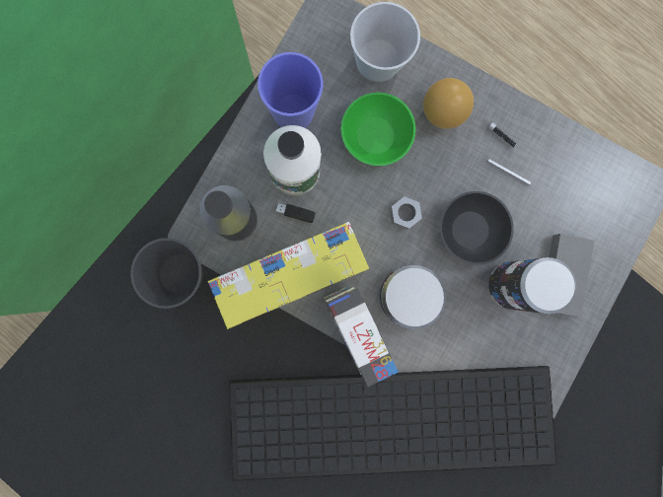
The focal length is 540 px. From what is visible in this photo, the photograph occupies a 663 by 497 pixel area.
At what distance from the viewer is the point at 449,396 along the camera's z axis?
72.2 centimetres

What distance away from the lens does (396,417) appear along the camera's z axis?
71.7 cm

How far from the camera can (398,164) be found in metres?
0.76

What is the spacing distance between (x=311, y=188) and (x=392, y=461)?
38.3 centimetres

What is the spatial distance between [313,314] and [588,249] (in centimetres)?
38.4

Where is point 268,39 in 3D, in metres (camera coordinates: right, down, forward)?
(-0.194, -0.644, 1.650)

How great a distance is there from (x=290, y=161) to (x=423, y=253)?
0.795 feet

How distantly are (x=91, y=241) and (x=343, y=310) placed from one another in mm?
913

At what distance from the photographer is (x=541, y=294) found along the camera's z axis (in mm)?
630

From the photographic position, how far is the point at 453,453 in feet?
2.35

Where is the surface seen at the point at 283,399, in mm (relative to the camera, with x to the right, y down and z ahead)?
(-64, 203, 717)

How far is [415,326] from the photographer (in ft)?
2.33

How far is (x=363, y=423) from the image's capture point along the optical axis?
718 millimetres

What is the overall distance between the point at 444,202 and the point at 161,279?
16.05 inches

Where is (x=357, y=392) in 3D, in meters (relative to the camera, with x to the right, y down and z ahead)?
(0.035, 0.193, 0.718)

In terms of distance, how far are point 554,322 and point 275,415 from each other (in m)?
0.40

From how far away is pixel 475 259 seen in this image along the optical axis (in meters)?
0.73

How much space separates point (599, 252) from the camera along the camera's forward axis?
0.76 meters
